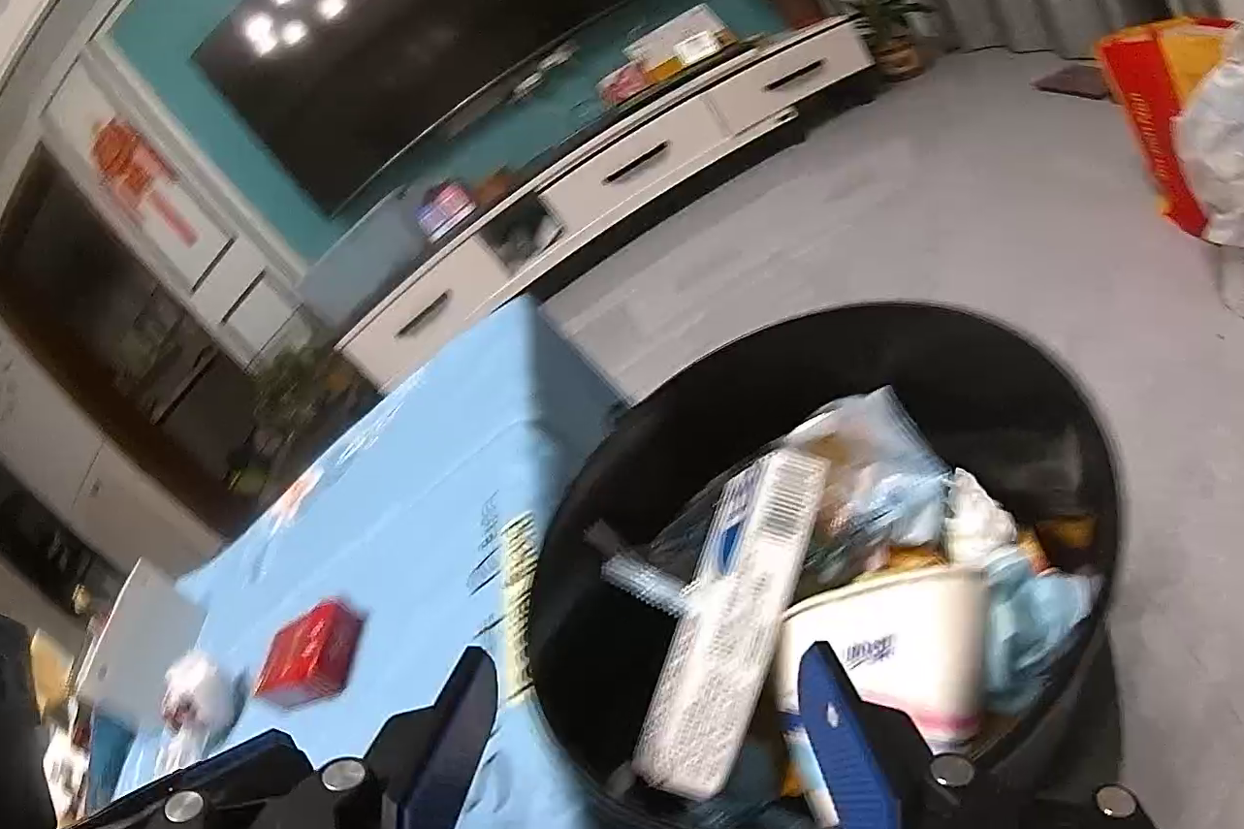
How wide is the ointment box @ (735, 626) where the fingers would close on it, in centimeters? The ointment box @ (735, 626): about 3.7 centimeters.
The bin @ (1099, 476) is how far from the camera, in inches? About 5.6 inches.
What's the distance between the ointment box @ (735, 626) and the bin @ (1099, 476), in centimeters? I get 13.4 centimeters.
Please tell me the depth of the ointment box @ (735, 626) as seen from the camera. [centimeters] 20.9 centimeters from the camera.
